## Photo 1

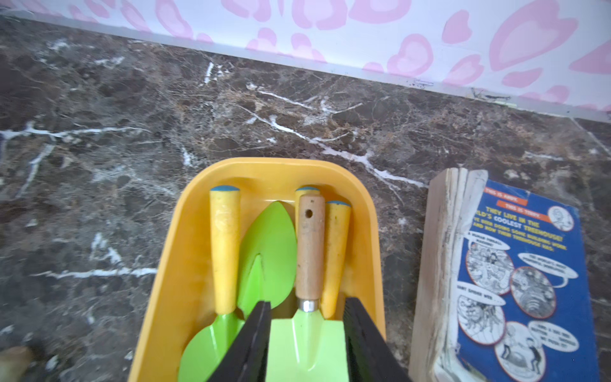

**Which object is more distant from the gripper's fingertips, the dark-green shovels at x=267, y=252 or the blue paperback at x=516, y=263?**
the blue paperback

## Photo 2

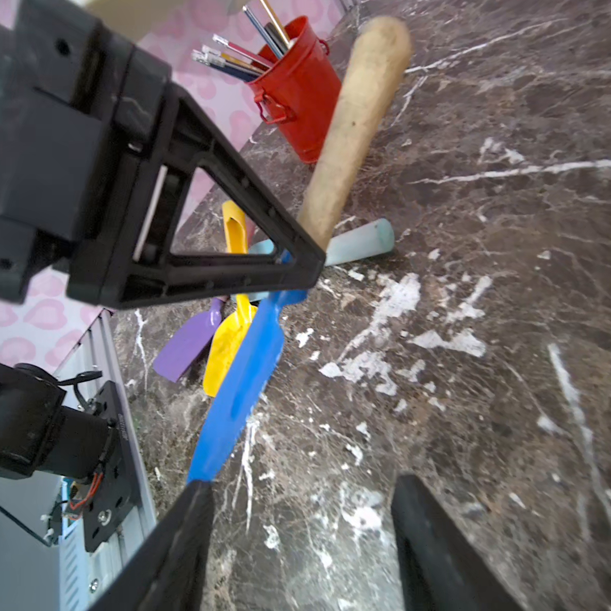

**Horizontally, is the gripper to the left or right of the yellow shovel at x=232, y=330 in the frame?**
right

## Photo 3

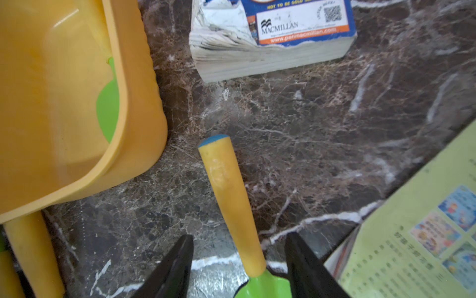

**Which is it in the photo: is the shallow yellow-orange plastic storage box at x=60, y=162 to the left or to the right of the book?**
left

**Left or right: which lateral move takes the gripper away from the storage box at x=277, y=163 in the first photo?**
right

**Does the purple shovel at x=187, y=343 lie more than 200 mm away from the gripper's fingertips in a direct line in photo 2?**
yes

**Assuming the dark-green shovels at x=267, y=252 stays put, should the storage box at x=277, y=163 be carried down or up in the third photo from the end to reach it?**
down

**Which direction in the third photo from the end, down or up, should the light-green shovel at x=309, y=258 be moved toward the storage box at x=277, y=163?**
up

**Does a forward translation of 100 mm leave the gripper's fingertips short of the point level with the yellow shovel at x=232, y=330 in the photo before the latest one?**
yes

